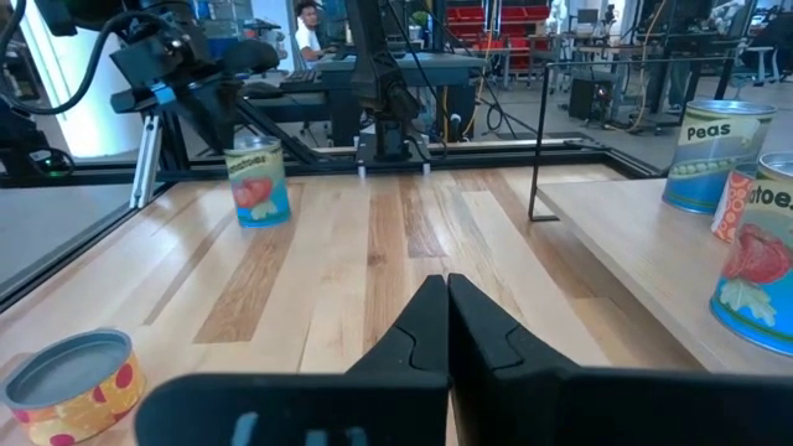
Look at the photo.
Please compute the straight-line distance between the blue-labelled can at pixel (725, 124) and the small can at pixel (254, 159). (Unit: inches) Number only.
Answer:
19.2
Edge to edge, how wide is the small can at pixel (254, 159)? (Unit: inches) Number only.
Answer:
2.5
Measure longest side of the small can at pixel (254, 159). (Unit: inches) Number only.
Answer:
4.4
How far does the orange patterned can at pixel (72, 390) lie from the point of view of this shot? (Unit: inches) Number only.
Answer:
9.4
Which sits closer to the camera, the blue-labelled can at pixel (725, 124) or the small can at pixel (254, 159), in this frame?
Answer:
blue-labelled can
